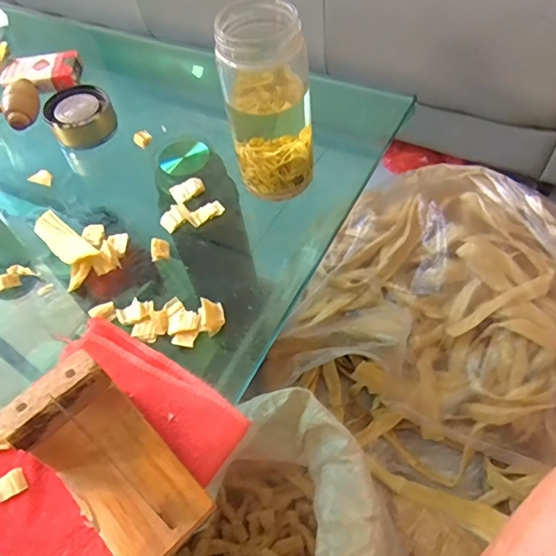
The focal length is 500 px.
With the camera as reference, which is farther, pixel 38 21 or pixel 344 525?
pixel 38 21

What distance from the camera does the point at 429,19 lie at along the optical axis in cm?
76.8

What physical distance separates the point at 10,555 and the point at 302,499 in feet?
1.242

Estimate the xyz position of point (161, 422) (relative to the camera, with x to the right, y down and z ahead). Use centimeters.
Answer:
(-8.1, 10.0, 35.0)

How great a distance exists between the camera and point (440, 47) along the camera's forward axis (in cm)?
79.4

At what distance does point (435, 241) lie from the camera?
29.56 inches

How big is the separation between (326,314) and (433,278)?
0.547 feet

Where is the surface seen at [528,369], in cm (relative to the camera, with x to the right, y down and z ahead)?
(34.0, 12.4, 67.8)

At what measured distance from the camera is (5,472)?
1.110 ft

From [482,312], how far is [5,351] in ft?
2.191

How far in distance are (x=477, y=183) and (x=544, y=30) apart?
23.3cm

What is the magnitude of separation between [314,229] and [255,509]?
1.457 ft

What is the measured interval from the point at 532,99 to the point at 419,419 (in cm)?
52.6

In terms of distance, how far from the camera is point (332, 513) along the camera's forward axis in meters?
0.449

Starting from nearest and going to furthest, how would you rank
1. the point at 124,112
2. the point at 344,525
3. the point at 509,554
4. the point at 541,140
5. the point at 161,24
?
the point at 509,554 < the point at 344,525 < the point at 124,112 < the point at 541,140 < the point at 161,24

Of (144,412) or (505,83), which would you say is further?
(505,83)

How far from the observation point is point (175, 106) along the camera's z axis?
727mm

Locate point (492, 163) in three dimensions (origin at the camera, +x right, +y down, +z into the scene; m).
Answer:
(0.400, -0.212, 0.938)

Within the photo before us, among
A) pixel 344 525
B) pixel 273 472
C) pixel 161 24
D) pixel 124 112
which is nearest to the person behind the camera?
pixel 344 525

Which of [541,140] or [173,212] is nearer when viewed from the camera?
[173,212]

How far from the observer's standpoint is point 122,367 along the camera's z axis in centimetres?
37.7

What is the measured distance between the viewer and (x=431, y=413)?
0.702m

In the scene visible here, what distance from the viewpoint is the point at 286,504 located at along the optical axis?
62.7 centimetres
